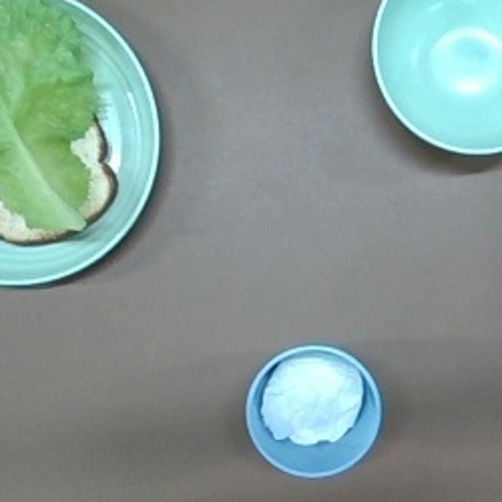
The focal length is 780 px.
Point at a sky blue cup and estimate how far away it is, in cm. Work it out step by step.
Location: (318, 460)
Edges: (245, 411), (380, 411)
Apparent size = 380 - 245 = 135 px
True size ≈ 8.7 cm
Distance = focal length × true size / apparent size = 780 × 8.7 / 135 = 50.3 cm
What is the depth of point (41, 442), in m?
0.559
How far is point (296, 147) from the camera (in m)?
0.543
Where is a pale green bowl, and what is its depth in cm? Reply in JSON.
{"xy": [478, 25], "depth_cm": 52.2}
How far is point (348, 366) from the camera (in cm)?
50.8
